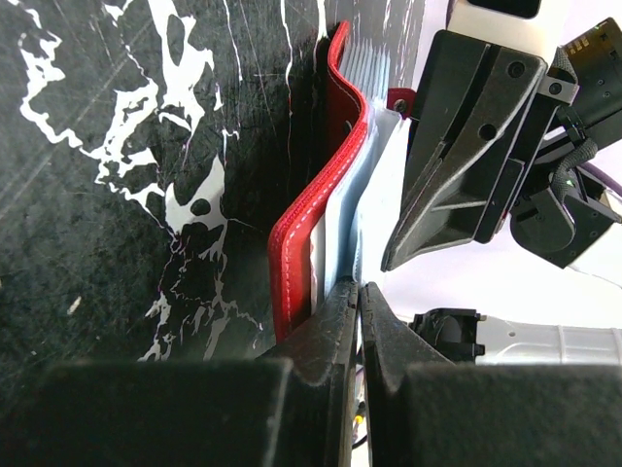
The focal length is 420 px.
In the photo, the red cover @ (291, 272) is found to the left of the gripper.
